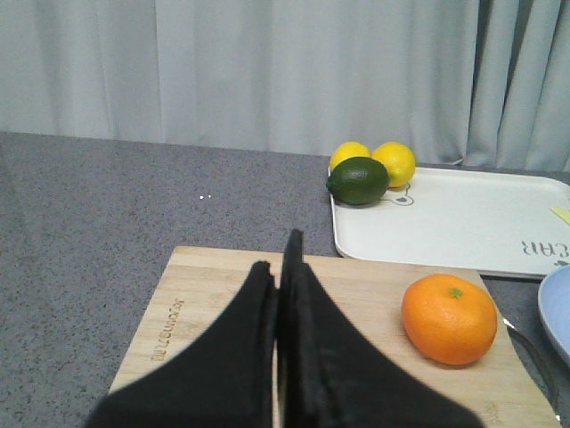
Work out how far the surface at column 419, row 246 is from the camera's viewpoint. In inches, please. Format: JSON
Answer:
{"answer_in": 21.1}
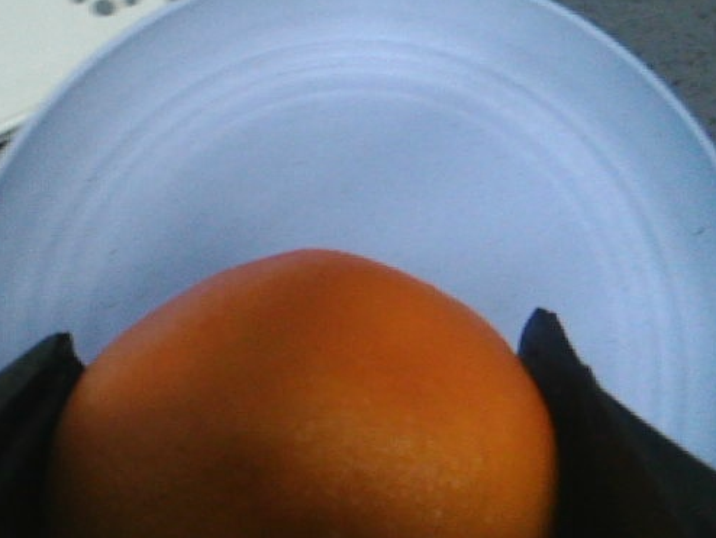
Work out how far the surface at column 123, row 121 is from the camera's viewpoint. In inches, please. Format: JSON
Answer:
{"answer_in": 7.9}
